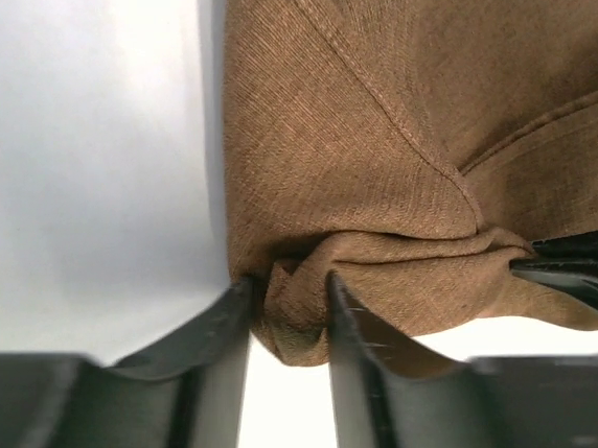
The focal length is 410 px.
1. Quick one: depth of point (345, 291)? (in centimetres) Digits only.
12.2
2. Estimate, in the real 3D scene, the distance from point (525, 1) to point (498, 295). (in centimetres) Digits only.
13.8
3. Find the distance between point (498, 295) and the camera. (in centimetres) Digits only.
20.1
4. Along the optical axis, what's the offset from point (201, 403) to point (525, 1)? (in centimetres) Digits only.
12.3
